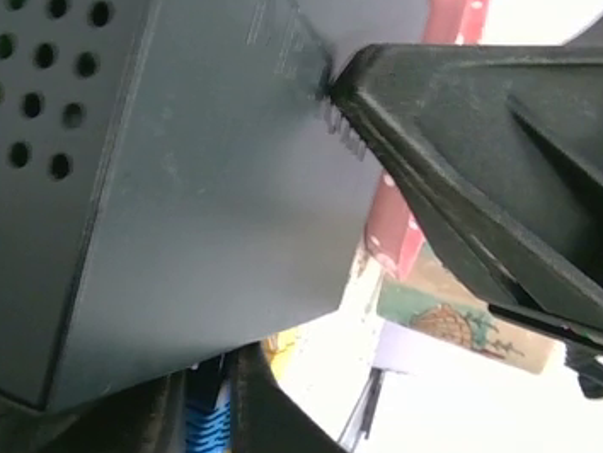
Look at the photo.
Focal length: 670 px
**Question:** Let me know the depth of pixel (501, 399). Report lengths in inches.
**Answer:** 27.4 in.

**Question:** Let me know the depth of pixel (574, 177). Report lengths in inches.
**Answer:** 5.8 in.

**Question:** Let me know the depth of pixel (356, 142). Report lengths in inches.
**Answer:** 6.6 in.

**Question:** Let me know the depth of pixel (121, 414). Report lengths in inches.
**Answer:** 3.2 in.

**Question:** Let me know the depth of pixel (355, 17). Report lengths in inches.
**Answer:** 5.2 in.

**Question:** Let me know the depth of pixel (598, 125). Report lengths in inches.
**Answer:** 6.0 in.

